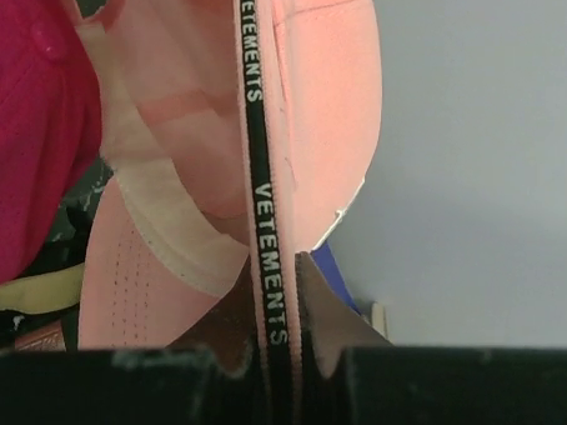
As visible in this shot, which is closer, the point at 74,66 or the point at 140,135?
the point at 74,66

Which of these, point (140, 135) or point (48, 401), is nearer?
point (48, 401)

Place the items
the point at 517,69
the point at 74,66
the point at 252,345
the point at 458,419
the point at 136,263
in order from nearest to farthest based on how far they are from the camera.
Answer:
1. the point at 458,419
2. the point at 252,345
3. the point at 74,66
4. the point at 136,263
5. the point at 517,69

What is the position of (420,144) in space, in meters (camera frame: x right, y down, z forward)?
(0.160, -0.080, 0.566)

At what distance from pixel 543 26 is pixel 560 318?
0.37 m

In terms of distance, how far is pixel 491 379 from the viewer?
0.106ft

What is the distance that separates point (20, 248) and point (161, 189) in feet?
0.20

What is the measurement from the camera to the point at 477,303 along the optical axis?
67.2 cm

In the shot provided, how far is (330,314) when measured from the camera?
0.299 ft

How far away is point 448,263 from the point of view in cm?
65.4

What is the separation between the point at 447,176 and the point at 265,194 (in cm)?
52.4

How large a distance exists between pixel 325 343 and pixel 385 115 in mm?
521

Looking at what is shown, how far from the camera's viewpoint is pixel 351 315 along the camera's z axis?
0.299ft

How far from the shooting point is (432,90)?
20.38 inches

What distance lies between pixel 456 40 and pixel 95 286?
0.42m

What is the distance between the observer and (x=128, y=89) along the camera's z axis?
0.691 feet

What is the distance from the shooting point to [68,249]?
234 millimetres

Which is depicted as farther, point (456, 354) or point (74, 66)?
point (74, 66)

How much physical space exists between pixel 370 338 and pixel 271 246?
2.4 cm

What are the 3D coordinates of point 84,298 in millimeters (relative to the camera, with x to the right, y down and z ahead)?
(-84, 36, 208)

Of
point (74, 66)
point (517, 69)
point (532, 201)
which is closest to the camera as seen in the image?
point (74, 66)

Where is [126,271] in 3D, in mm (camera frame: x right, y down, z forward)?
(-66, 25, 208)

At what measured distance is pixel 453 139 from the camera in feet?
1.78
